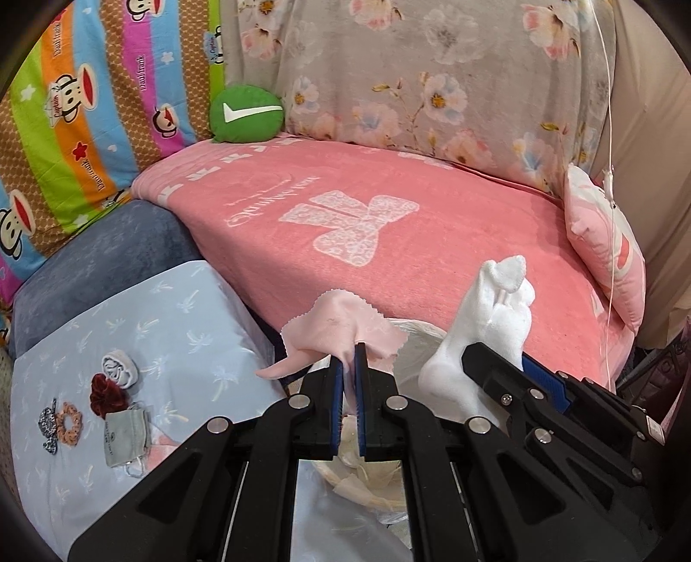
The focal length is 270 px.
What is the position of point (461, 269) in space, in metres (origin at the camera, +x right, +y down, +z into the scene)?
(0.187, -0.022, 0.425)

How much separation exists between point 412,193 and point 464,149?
0.350 metres

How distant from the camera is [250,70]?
0.856 meters

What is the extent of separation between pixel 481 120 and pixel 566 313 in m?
0.629

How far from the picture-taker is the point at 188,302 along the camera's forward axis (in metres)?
0.391

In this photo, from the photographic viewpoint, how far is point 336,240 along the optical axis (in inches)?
17.99

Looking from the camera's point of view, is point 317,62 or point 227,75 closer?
point 317,62

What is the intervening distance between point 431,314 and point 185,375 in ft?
1.164

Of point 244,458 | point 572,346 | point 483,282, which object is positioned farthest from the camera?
point 572,346

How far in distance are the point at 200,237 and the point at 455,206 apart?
0.638m

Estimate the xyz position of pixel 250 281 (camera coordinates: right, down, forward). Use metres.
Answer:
(-0.213, -0.004, 0.535)

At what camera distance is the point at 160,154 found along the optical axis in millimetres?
774

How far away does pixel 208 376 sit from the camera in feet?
0.993

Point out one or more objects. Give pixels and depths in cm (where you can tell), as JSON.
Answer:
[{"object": "pink bed", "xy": [389, 242], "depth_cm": 46.8}, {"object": "white scrunchie", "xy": [120, 372]}, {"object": "grey face mask", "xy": [125, 437]}, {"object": "dark red scrunchie", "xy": [108, 389]}, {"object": "pink cloth", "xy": [341, 327], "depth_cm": 12.7}, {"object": "white-lined trash bin", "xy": [421, 335], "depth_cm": 35.6}]

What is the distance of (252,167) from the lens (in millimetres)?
732

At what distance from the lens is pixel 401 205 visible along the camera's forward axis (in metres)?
0.566

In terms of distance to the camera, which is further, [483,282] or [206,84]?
[206,84]

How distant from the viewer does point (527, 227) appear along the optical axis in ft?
1.762
